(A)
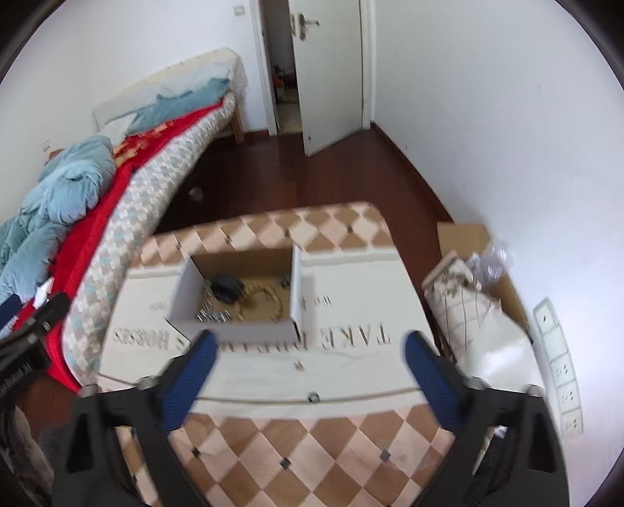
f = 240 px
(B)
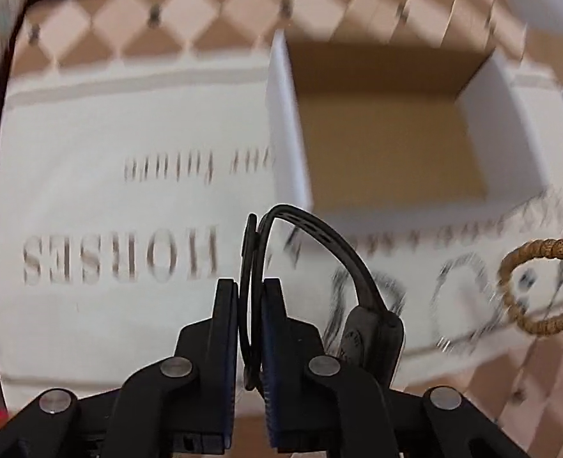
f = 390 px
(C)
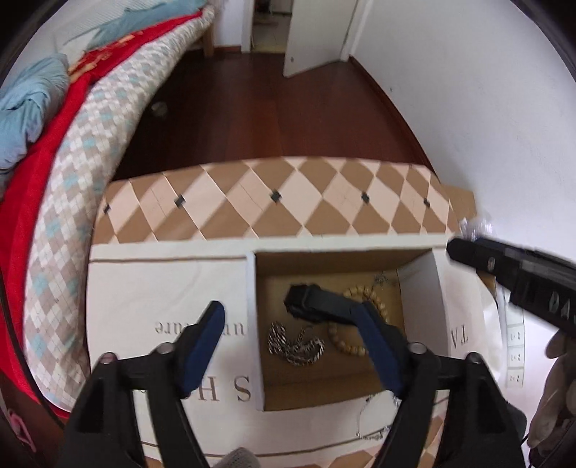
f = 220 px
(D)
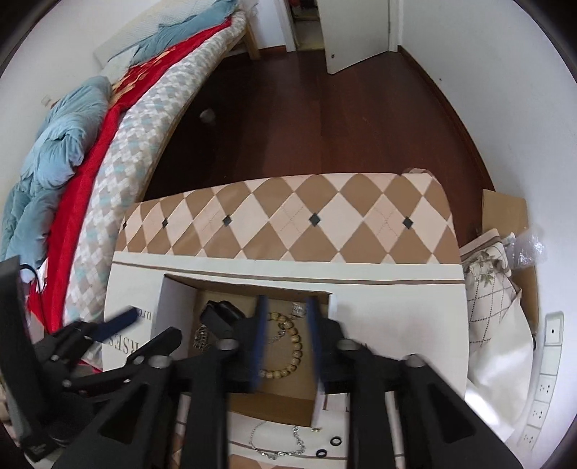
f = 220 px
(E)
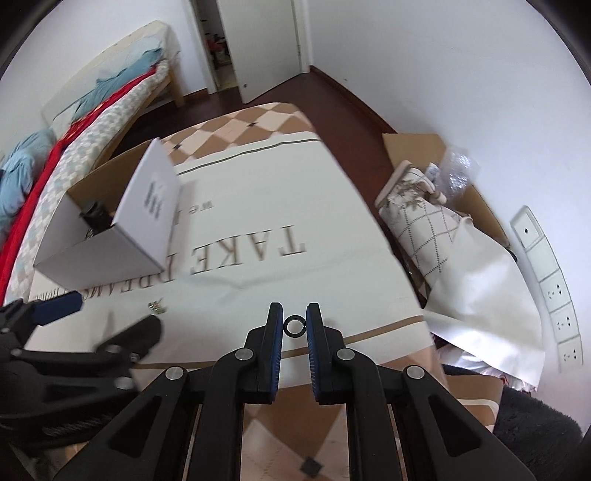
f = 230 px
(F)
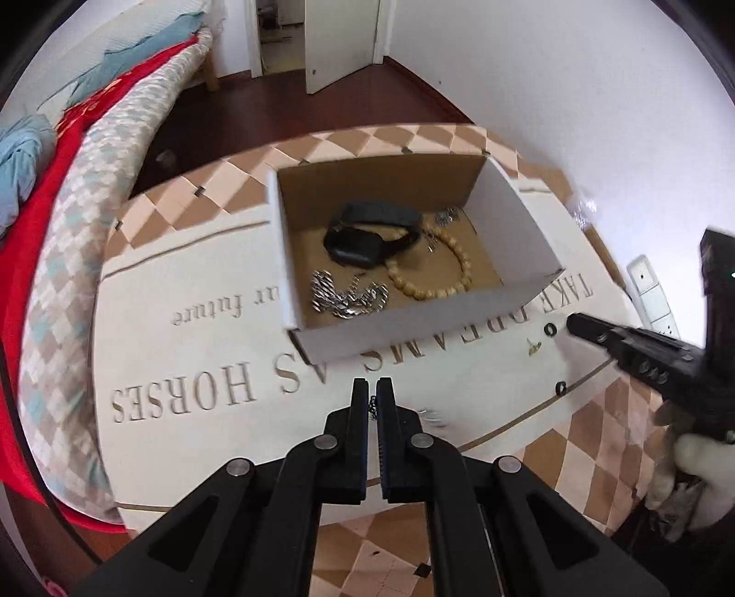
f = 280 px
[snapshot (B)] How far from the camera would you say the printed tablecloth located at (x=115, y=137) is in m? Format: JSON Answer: {"value_m": 0.268}
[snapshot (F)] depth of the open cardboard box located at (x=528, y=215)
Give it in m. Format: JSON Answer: {"value_m": 0.177}
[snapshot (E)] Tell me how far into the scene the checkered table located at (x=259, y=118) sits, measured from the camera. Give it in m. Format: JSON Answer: {"value_m": 0.300}
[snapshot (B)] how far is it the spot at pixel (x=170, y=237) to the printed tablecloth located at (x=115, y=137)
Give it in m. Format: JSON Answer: {"value_m": 0.089}
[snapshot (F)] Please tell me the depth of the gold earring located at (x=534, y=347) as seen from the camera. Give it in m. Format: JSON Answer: {"value_m": 0.209}
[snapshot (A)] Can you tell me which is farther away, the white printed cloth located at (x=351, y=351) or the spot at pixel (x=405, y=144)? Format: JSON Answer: {"value": "spot at pixel (x=405, y=144)"}
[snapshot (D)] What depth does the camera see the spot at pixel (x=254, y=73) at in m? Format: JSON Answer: {"value_m": 1.268}
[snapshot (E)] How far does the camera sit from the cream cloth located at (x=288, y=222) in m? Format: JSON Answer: {"value_m": 0.194}
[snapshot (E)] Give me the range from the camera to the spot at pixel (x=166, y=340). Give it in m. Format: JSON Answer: {"value_m": 0.149}
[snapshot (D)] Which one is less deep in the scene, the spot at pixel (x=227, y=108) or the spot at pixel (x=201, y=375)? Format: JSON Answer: {"value": "spot at pixel (x=201, y=375)"}
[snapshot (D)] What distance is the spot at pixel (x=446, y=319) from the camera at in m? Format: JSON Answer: {"value_m": 0.202}
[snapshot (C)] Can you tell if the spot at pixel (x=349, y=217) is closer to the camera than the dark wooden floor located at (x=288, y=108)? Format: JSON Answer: {"value": true}
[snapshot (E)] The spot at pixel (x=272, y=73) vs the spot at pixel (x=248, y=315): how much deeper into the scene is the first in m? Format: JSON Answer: {"value_m": 1.186}
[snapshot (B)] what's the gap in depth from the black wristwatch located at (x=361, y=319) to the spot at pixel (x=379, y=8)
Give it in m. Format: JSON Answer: {"value_m": 0.212}
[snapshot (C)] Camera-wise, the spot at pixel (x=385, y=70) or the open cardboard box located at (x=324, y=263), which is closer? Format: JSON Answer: {"value": "open cardboard box located at (x=324, y=263)"}
